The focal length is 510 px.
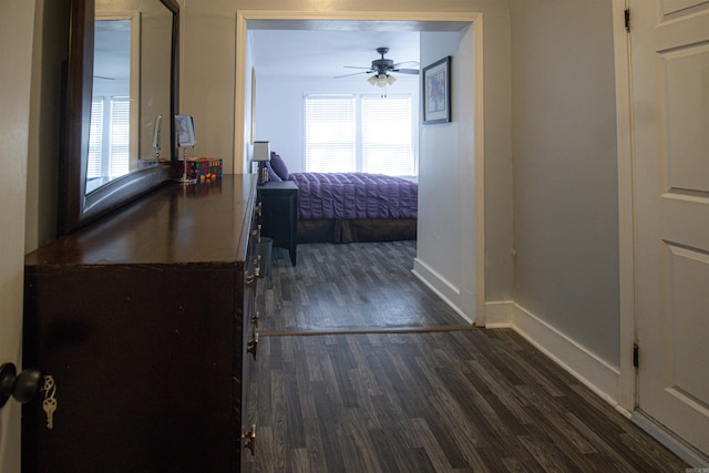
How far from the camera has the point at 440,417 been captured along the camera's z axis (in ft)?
6.72

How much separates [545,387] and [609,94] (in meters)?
1.30

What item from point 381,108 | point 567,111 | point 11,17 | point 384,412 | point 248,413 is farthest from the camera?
point 381,108

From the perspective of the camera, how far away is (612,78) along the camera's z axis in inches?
83.0

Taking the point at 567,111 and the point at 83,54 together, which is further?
the point at 567,111

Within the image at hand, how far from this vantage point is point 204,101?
2994 mm

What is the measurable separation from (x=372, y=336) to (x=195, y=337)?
2.21 m

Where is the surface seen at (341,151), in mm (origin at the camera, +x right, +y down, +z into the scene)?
(-235, -1573, 9430)

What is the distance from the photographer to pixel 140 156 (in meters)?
1.79

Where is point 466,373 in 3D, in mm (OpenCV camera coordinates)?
(543, 663, 2469)

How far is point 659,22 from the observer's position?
1.82 metres

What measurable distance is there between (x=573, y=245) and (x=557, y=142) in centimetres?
53

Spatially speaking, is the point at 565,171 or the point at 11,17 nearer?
the point at 11,17

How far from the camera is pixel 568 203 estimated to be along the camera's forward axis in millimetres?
2482

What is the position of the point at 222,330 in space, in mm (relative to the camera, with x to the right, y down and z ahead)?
(-222, 158, 858)

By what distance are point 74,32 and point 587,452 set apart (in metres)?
1.97

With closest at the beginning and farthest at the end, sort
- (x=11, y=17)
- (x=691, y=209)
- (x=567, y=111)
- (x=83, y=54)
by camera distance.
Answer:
1. (x=11, y=17)
2. (x=83, y=54)
3. (x=691, y=209)
4. (x=567, y=111)

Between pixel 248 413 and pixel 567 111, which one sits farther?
pixel 567 111

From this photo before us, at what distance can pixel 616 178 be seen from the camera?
6.87 feet

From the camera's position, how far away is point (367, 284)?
14.0 ft

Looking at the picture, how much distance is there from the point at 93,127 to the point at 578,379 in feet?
7.32

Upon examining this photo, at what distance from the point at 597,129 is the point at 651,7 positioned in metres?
0.52

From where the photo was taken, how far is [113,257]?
2.89 feet
